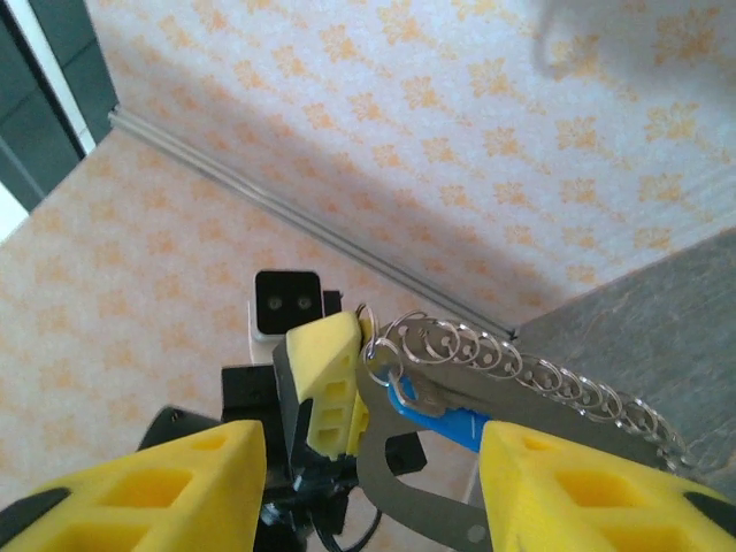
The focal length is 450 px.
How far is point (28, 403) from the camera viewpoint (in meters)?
0.72

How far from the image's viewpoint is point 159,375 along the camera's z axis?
785 mm

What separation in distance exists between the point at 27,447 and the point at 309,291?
2.312ft

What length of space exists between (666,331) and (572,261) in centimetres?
20.0

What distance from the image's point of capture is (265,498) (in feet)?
0.72

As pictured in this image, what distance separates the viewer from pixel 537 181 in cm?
61.6

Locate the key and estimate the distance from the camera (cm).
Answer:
[437, 420], 16.7 cm

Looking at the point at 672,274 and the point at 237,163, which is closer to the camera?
the point at 672,274

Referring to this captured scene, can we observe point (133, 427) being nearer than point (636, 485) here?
No

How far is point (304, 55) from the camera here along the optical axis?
60.9 cm

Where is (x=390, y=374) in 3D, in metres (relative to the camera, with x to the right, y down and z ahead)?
(0.007, 0.039, 0.170)

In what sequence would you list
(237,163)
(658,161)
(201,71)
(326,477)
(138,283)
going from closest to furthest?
(326,477) → (658,161) → (201,71) → (138,283) → (237,163)

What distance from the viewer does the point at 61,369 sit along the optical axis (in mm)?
746

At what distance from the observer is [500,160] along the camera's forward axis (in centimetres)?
61.5

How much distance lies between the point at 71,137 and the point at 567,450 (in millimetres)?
3091

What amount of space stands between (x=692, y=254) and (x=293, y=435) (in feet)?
1.96

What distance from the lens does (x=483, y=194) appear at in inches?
27.00

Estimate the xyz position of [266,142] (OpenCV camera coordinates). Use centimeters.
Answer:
(-19.1, -23.4, 80.6)
